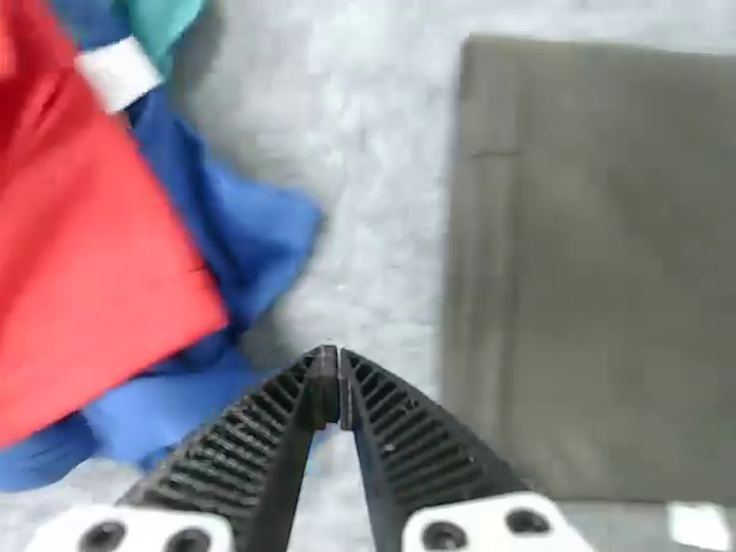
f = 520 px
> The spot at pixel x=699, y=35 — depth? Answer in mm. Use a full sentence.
Relative to the camera, the spot at pixel x=699, y=35 sits at a depth of 185 mm.
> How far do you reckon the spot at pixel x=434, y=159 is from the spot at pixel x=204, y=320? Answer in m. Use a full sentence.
Between the spot at pixel x=434, y=159 and the spot at pixel x=204, y=320, the distance is 0.100 m.
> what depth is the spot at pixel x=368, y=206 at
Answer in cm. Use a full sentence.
The range from the camera to the spot at pixel x=368, y=206 is 19.3 cm.
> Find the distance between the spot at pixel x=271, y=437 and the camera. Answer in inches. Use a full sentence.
The camera sees the spot at pixel x=271, y=437 at a depth of 3.7 in.
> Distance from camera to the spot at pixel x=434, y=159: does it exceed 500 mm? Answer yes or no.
no
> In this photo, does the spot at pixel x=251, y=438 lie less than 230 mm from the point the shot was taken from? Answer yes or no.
yes
